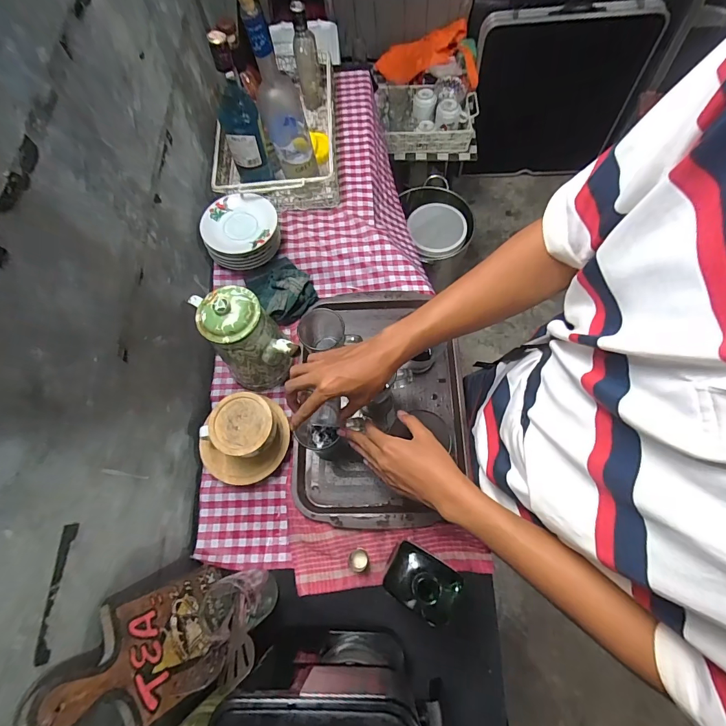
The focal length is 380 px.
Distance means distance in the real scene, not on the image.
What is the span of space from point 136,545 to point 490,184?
6.505 feet

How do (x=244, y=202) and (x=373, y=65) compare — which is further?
(x=373, y=65)

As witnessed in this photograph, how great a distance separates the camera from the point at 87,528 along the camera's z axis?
17.05 inches

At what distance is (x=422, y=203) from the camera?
1.444m

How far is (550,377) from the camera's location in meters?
0.355

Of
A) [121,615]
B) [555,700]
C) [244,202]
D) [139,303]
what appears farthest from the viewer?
[555,700]

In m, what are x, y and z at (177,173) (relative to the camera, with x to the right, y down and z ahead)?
(-0.342, -0.349, 0.702)

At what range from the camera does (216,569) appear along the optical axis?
0.611m

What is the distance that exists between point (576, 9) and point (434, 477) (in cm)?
173.0

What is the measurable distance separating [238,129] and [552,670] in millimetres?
1586

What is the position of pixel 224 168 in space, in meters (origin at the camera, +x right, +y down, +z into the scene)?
(-0.317, -0.447, 0.873)

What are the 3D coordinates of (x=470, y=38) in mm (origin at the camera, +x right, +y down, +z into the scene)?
(416, -1252, 1467)

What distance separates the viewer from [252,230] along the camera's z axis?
753 mm

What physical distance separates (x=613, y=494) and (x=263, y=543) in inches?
21.51

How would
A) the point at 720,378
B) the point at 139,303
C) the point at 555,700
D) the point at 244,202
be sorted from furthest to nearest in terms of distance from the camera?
1. the point at 555,700
2. the point at 244,202
3. the point at 139,303
4. the point at 720,378

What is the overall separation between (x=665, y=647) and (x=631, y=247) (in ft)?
0.958

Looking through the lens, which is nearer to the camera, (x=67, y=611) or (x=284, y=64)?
(x=67, y=611)

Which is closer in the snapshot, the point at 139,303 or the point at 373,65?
the point at 139,303

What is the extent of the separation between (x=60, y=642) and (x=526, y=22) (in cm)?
197.3

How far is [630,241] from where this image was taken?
0.265 meters

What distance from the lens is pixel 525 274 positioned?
0.386 m

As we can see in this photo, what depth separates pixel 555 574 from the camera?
0.338 metres

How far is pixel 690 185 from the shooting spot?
220 millimetres
